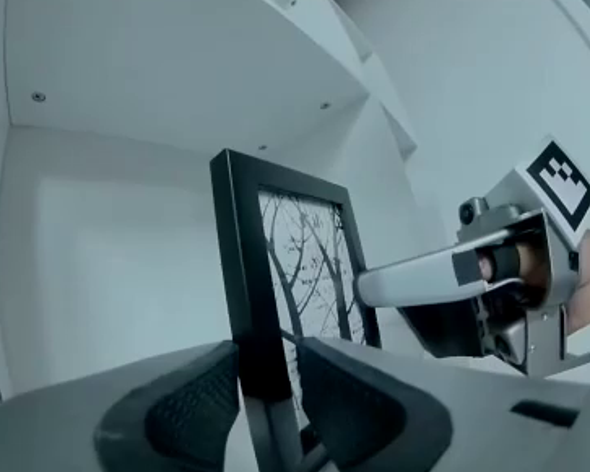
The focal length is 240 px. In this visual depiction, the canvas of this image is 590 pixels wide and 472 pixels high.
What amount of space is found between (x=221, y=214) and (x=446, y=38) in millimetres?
1128

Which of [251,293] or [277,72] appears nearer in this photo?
[251,293]

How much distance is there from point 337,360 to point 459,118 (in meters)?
0.957

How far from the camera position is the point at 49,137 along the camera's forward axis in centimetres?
19.0

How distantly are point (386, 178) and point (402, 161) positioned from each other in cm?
3.2

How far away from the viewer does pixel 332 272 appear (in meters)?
0.144

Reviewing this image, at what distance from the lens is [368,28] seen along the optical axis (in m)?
0.878

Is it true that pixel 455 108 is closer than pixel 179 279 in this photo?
No

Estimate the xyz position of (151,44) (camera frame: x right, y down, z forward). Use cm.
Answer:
(-12.0, -16.5, 15.5)

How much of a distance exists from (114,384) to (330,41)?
49.2 centimetres

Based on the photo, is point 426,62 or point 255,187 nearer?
point 255,187

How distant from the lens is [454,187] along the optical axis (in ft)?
2.489

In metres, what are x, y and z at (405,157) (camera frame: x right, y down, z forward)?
(0.271, -0.188, 0.558)

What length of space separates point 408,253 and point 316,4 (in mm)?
475

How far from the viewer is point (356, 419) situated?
7.6cm

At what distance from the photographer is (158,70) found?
0.185 m

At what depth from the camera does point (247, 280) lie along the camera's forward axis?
106 mm

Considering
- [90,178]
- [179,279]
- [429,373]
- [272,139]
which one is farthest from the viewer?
[272,139]

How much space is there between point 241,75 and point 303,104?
0.343 feet

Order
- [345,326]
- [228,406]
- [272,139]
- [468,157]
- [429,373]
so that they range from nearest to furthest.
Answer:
[429,373]
[228,406]
[345,326]
[272,139]
[468,157]

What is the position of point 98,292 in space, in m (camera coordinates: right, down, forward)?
(-0.212, 0.065, 0.217)

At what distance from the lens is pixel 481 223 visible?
0.582 feet

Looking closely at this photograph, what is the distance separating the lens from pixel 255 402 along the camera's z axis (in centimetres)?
10.2
